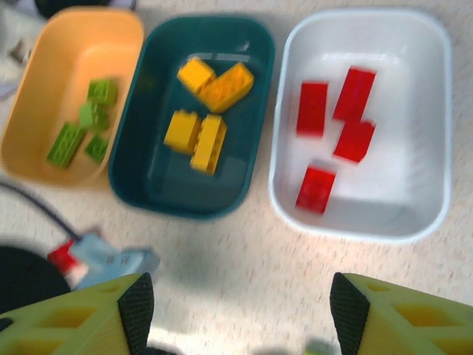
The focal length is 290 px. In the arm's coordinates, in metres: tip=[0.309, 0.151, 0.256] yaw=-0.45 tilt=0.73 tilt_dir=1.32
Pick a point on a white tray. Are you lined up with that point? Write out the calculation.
White tray: at (443, 111)
Spot straight below the gripper: (279, 265)
Error right in the image ~ 0.165 m
Error up in the image ~ 0.141 m
Image right, in the arm's axes = (cos(yaw), sin(yaw)) = (cos(-0.45), sin(-0.45)) = (0.900, -0.435)
Image up, in the arm's axes = (-sin(yaw), cos(yaw)) = (0.435, 0.900)
Move = error right * image right + error up * image up = 0.165 * (0.900, -0.435) + 0.141 * (0.435, 0.900) = (0.210, 0.055) m
Target = tip + move = (0.309, 0.151) + (0.210, 0.055) = (0.519, 0.206) m
Length of the move = sqrt(0.210**2 + 0.055**2) = 0.217 m
Lined up (within 0.02 m)? 0.217 >= 0.02, so no
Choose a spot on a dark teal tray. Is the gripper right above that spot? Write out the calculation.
Dark teal tray: at (120, 172)
Spot straight below the gripper: (279, 265)
Error right in the image ~ -0.175 m
Error up in the image ~ 0.105 m
Image right, in the arm's axes = (cos(yaw), sin(yaw)) = (cos(-0.45), sin(-0.45)) = (0.900, -0.435)
Image up, in the arm's axes = (-sin(yaw), cos(yaw)) = (0.435, 0.900)
Move = error right * image right + error up * image up = -0.175 * (0.900, -0.435) + 0.105 * (0.435, 0.900) = (-0.112, 0.171) m
Target = tip + move = (0.309, 0.151) + (-0.112, 0.171) = (0.197, 0.322) m
Length of the move = sqrt((-0.112)**2 + 0.171**2) = 0.204 m
Lined up (within 0.02 m)? 0.204 >= 0.02, so no
